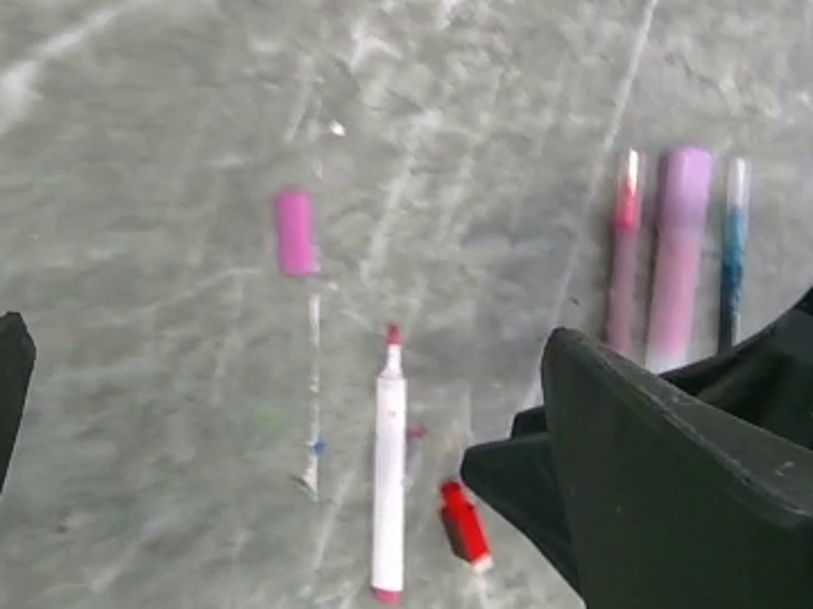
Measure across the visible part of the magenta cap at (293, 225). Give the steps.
Actual span ≈ 3.2 cm
Opposite edges: (291, 190), (297, 274)
Span in pixels = √((297 − 291)² + (274 − 190)²) = 84 px
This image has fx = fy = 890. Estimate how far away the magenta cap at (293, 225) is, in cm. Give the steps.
Distance = focal length × actual span ÷ span in pixels = 890 × 3.2 ÷ 84 = 33.9 cm
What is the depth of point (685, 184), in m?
0.429
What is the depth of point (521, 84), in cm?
39.5
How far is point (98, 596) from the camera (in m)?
0.305
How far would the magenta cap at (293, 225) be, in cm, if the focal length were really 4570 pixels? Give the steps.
Distance = focal length × actual span ÷ span in pixels = 4570 × 3.2 ÷ 84 = 174.1 cm
